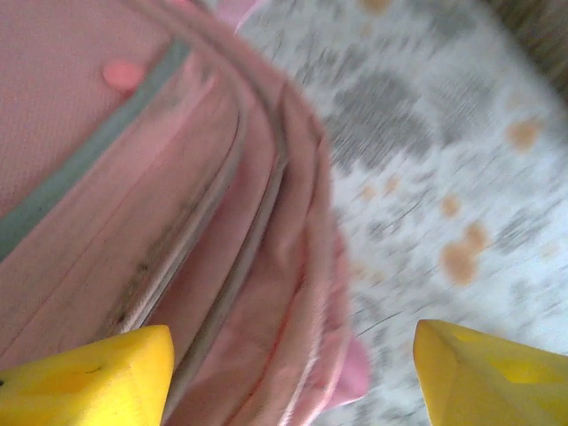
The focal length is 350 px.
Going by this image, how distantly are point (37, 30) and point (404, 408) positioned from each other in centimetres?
29.8

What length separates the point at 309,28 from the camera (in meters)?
0.334

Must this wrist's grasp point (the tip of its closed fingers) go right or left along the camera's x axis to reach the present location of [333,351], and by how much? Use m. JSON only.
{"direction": "right", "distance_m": 0.020}

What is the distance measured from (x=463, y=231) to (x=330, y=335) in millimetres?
213

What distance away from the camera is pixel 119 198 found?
0.135m

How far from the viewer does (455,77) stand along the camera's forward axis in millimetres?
404

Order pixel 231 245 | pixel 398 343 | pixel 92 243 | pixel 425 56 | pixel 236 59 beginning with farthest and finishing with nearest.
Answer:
pixel 425 56 > pixel 398 343 > pixel 236 59 > pixel 231 245 > pixel 92 243

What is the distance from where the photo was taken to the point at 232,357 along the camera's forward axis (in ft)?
0.466

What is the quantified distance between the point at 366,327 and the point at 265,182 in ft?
0.465

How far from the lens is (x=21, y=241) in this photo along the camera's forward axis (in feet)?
0.386

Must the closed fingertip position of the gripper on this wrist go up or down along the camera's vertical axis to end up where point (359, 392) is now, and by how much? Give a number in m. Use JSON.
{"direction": "down", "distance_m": 0.078}

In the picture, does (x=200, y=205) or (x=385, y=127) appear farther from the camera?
(x=385, y=127)

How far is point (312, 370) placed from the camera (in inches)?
6.15

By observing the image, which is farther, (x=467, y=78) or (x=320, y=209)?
(x=467, y=78)

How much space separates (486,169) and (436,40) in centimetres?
17.3

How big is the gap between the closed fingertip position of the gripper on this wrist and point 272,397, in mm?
53

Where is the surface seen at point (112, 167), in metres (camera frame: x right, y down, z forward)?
(-0.070, -0.019, 0.138)

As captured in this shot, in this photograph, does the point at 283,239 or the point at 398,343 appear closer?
the point at 283,239

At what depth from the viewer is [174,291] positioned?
136 millimetres

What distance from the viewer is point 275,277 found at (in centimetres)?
15.5

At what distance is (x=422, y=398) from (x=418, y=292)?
76 mm

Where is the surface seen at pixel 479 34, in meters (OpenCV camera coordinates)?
(0.261, -0.243, 0.463)

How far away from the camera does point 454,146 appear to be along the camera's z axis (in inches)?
14.08

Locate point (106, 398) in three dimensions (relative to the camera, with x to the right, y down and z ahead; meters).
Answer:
(-0.034, 0.035, 0.064)

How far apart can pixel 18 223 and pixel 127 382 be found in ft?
0.273

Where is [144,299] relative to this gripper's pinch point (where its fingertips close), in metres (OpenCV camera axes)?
(-0.053, -0.003, 0.030)

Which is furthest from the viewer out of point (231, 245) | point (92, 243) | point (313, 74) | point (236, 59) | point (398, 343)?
point (313, 74)
